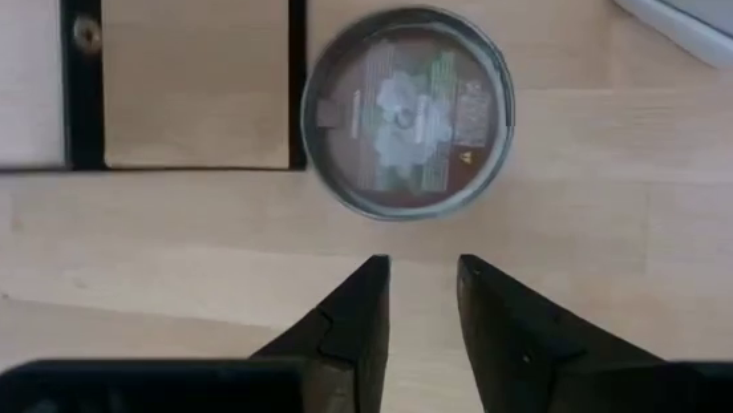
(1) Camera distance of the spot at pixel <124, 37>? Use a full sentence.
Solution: By my estimate, the spot at pixel <124, 37> is 27.8 cm from the camera.
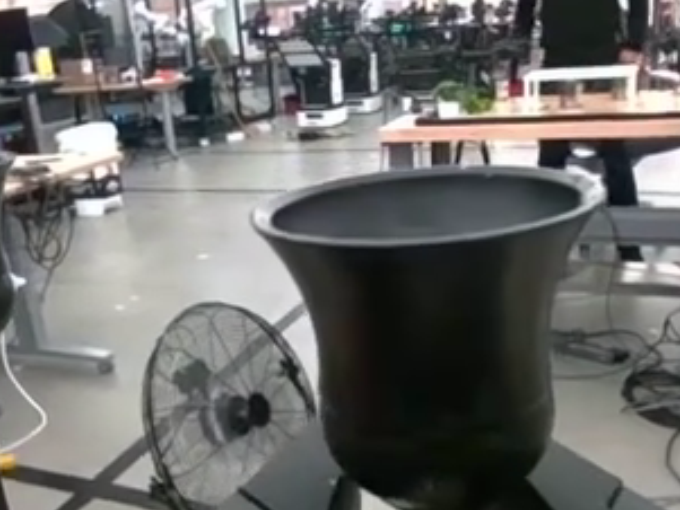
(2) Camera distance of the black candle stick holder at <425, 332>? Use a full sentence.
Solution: By my estimate, the black candle stick holder at <425, 332> is 7.0 cm from the camera.
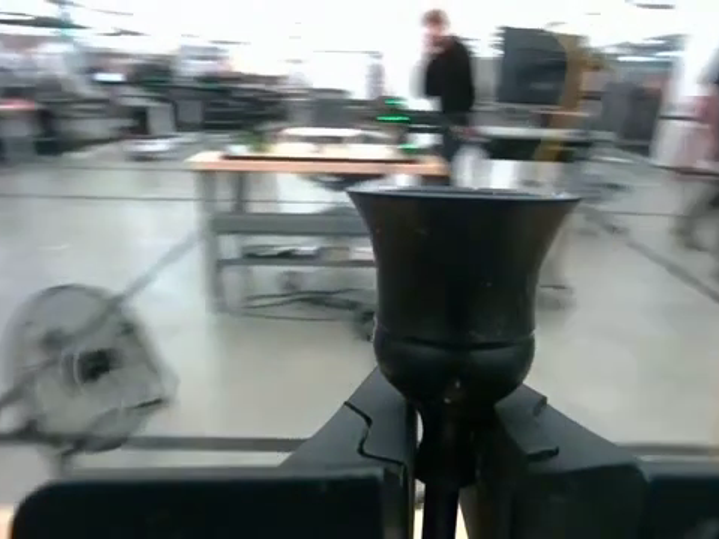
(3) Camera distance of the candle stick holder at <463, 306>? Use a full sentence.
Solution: By my estimate, the candle stick holder at <463, 306> is 7.1 cm from the camera.
